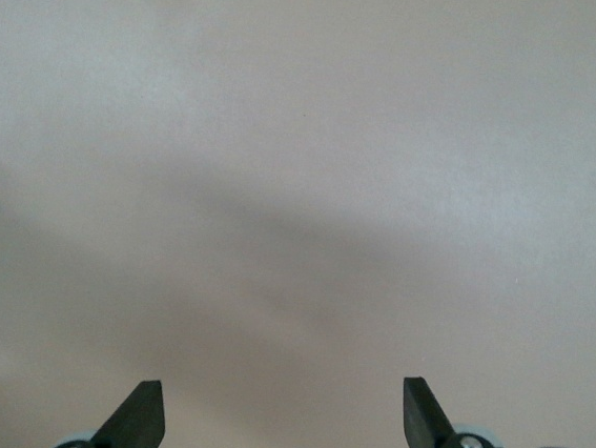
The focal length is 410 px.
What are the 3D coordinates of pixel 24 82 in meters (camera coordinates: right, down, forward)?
(-0.443, -0.229, 0.676)

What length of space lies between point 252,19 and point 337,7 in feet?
0.388

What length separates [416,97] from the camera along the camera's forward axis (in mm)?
508

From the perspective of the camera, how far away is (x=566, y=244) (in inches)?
18.30

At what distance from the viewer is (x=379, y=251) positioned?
0.526 m

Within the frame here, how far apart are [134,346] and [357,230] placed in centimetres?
39.4

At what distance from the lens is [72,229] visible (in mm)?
659

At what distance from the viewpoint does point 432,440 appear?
11.1 centimetres

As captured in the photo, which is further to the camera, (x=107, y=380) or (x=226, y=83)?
(x=107, y=380)

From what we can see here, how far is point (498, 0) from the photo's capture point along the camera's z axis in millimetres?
480

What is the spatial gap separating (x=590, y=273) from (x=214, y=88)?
1.760 ft

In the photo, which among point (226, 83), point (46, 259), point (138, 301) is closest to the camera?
point (226, 83)

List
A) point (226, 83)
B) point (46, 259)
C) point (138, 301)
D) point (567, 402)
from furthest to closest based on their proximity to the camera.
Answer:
point (46, 259), point (138, 301), point (226, 83), point (567, 402)

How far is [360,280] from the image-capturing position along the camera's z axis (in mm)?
534

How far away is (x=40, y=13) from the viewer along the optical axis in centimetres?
66.3

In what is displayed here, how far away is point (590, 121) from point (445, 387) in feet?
1.190

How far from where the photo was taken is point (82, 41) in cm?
64.3

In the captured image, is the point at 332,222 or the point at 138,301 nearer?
the point at 332,222

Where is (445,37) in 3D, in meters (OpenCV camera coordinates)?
(0.181, -0.229, 0.497)

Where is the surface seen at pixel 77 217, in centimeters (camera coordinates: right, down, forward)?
(-35.1, -1.1, 65.6)

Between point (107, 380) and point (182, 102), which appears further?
point (107, 380)

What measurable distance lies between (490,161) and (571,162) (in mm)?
89

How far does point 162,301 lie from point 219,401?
17.1 centimetres
